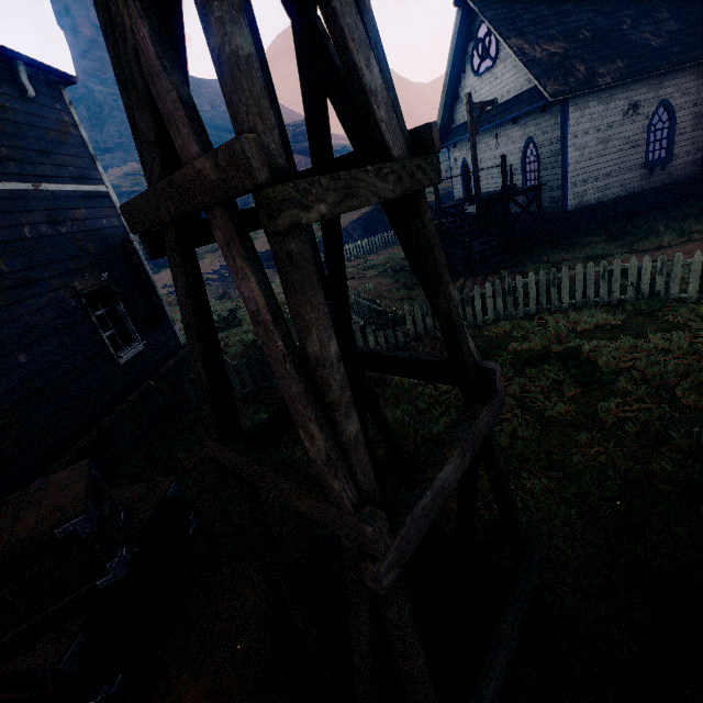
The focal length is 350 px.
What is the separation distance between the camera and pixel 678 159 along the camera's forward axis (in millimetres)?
14102

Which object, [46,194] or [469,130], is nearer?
[46,194]

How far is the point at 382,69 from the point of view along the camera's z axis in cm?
156

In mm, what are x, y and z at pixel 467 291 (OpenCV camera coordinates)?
(2741, -1416, 8312)

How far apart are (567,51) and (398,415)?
15.8 m

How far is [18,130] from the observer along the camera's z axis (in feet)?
19.8

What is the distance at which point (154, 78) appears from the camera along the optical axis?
122 cm

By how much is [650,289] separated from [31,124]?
12.8 metres

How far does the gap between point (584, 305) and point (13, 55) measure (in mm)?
12127

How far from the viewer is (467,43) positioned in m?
16.9

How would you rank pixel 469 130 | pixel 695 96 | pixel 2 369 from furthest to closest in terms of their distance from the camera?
pixel 695 96, pixel 469 130, pixel 2 369

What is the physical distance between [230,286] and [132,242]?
14.4 metres

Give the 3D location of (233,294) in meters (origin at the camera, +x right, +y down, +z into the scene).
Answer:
(-6.57, -3.15, 19.55)

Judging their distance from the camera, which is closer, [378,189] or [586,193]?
[378,189]

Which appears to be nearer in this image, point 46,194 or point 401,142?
point 401,142

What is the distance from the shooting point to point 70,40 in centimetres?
6231

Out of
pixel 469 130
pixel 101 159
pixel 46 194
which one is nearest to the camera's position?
pixel 46 194

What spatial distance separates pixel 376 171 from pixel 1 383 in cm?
623

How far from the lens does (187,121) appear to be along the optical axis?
1.21 m

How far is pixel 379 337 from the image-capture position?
27.6ft

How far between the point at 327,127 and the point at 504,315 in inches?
302

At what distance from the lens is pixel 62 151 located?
22.6ft

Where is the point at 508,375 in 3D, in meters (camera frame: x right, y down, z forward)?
(2.78, 0.42, 6.25)
